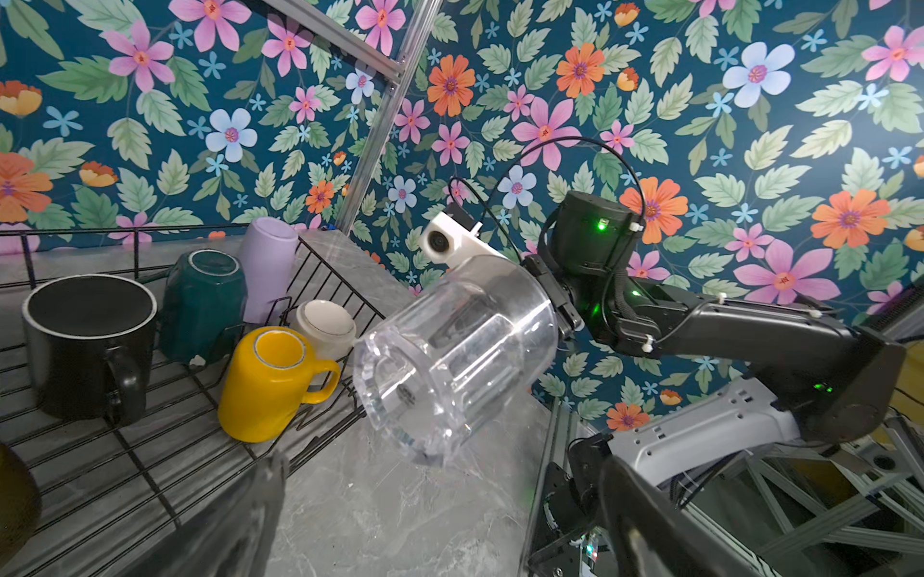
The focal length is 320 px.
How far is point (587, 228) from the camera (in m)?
0.28
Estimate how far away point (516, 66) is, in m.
0.68
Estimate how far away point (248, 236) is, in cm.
43.0
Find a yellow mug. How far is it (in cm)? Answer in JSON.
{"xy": [270, 385], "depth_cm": 31.3}
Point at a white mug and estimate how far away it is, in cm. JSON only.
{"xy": [325, 325], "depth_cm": 42.2}
